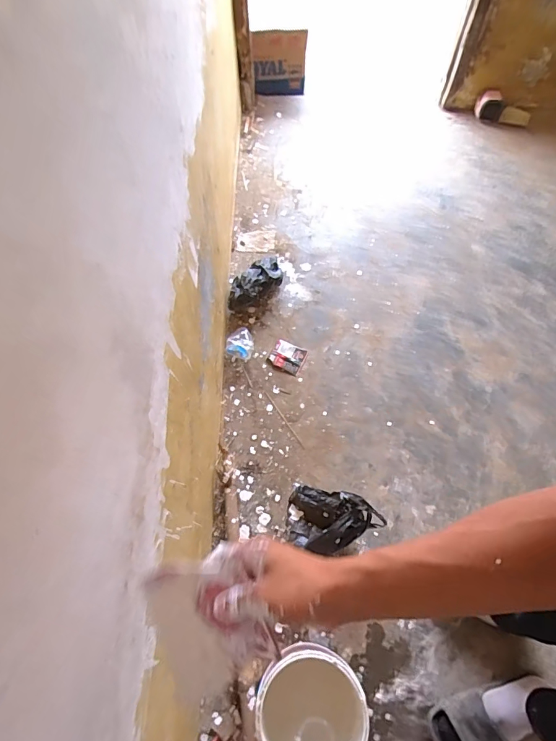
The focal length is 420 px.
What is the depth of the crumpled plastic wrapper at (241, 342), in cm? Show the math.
Endpoints: (244, 327), (244, 361)
True size ≈ 9.8 cm
Apparent size = 361 - 327 = 34 px
Distance from the camera = focal length * true size / apparent size = 420 * 9.8 / 34 = 121.1 cm
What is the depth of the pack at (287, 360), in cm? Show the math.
Endpoints: (271, 350), (303, 364)
True size ≈ 10.0 cm
Apparent size = sqrt((303 - 271)^2 + (364 - 350)^2) = 35 px
Distance from the camera = focal length * true size / apparent size = 420 * 10.0 / 35 = 120.0 cm
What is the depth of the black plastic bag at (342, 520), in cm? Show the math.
Endpoints: (287, 508), (387, 524)
True size ≈ 23.3 cm
Apparent size = sqrt((387 - 287)^2 + (524 - 508)^2) = 101 px
Distance from the camera = focal length * true size / apparent size = 420 * 23.3 / 101 = 96.9 cm
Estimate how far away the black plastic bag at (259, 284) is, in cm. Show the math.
Endpoints: (228, 307), (279, 265)
True size ≈ 19.9 cm
Apparent size = sqrt((279 - 228)^2 + (307 - 265)^2) = 66 px
Distance from the camera = focal length * true size / apparent size = 420 * 19.9 / 66 = 126.6 cm
